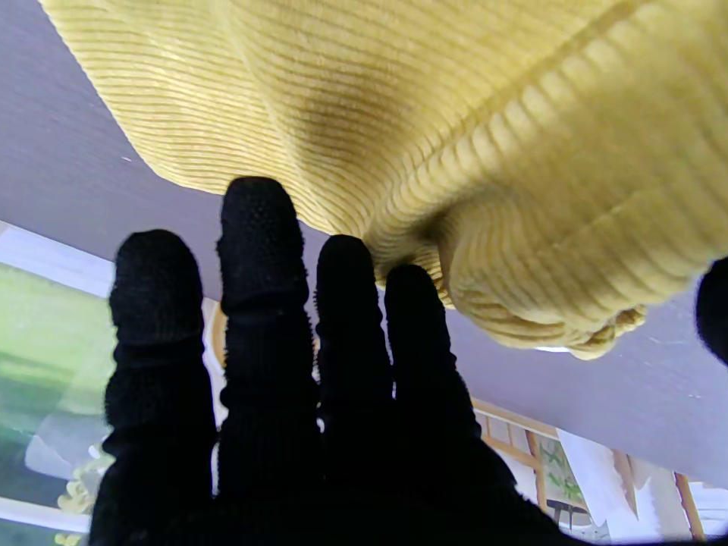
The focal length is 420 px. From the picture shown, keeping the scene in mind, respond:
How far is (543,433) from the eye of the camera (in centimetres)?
61.9

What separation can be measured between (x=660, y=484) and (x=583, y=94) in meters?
0.902

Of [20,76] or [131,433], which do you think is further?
[20,76]

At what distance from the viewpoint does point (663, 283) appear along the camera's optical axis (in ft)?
0.217

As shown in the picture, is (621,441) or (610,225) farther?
(621,441)

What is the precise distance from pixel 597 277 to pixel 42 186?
30.6 centimetres

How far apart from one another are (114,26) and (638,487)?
0.884m

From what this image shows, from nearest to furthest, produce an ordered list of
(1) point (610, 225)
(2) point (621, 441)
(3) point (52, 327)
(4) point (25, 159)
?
(1) point (610, 225), (4) point (25, 159), (3) point (52, 327), (2) point (621, 441)

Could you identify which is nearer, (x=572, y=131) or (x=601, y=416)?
(x=572, y=131)

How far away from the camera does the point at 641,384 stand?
1.071 feet

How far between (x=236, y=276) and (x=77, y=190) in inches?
9.18

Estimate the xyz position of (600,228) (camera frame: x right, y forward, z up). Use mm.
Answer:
(36, 66, 7)

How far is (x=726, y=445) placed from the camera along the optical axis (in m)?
0.429

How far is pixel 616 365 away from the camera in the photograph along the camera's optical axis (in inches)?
11.98

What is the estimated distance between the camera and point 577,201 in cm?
6.9

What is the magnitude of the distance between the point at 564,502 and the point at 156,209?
0.653 meters

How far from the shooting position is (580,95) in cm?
6.5

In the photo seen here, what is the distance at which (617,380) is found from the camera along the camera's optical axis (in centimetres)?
33.1

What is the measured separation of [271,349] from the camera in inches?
2.91

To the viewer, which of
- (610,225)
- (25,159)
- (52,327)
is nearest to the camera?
(610,225)

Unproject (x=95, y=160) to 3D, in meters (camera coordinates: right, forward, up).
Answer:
(-0.139, 0.203, 0.058)

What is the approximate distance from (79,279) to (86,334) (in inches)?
2.06

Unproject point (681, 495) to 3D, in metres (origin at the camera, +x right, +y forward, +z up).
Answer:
(0.549, 0.756, -0.388)
